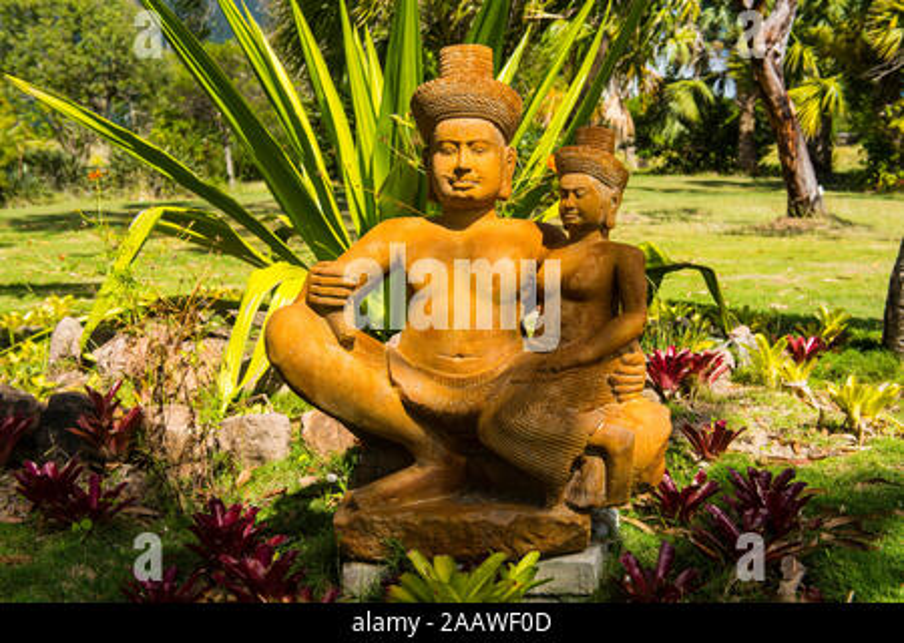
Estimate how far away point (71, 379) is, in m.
3.271
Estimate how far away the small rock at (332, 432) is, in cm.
279.3
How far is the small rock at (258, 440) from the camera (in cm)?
266.0
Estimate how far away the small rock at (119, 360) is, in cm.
327.9
